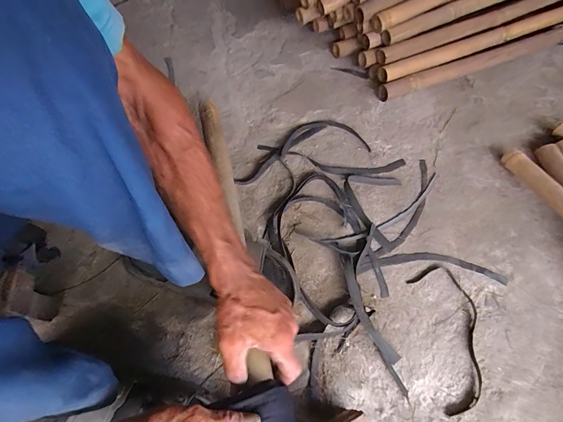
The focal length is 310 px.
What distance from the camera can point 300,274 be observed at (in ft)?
1.717

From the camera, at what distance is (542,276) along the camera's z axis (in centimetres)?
54.4

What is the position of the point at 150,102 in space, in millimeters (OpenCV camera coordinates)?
(-138, -114, 326)

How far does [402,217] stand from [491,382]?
0.284 meters

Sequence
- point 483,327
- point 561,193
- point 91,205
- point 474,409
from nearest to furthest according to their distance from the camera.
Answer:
1. point 91,205
2. point 474,409
3. point 483,327
4. point 561,193

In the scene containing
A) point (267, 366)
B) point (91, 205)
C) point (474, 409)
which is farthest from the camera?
point (474, 409)

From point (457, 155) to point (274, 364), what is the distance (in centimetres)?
57.3

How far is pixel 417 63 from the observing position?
2.344 feet

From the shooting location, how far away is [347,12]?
735mm

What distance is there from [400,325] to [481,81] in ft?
2.030

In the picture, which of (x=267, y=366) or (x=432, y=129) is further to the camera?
(x=432, y=129)

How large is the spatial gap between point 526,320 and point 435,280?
151 mm

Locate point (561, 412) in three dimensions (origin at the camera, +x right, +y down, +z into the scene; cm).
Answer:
(40.1, 28.8, 44.0)

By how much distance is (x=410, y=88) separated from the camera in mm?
719

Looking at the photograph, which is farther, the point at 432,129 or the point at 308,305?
the point at 432,129

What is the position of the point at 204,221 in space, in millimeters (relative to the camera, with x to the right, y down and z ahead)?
(-85, 11, 340)

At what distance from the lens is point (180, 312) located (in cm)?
48.4

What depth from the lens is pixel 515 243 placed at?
0.568 metres

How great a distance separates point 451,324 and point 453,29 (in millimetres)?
668

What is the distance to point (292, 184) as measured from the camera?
616 millimetres

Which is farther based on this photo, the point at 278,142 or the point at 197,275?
the point at 278,142

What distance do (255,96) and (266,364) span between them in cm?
60.8

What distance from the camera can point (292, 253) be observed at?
1.761 feet
